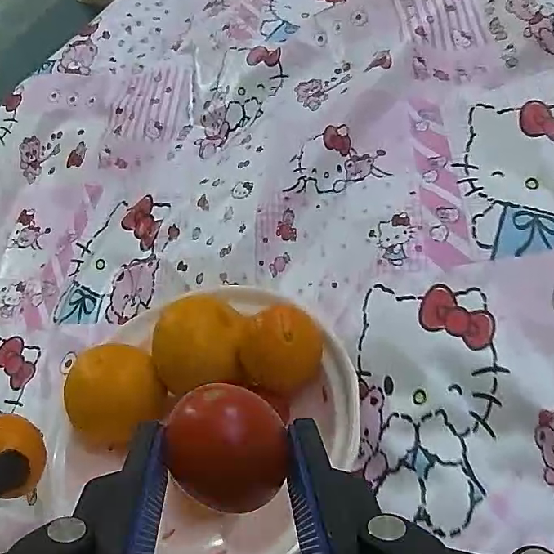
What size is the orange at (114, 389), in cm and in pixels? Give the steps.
Physical size ≈ 6.1 cm
Edges: (114, 343), (114, 446)
Size in the image = 446 - 343 = 103 px
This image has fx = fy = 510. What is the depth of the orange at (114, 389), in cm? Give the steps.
Distance from the camera = focal length × physical size / size in the image = 510 × 6.1 / 103 = 30.2 cm
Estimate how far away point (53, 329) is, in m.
0.388
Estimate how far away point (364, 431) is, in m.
0.238
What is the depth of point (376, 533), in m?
0.074
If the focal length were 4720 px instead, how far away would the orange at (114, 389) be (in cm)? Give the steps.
Distance from the camera = focal length × physical size / size in the image = 4720 × 6.1 / 103 = 279.5 cm
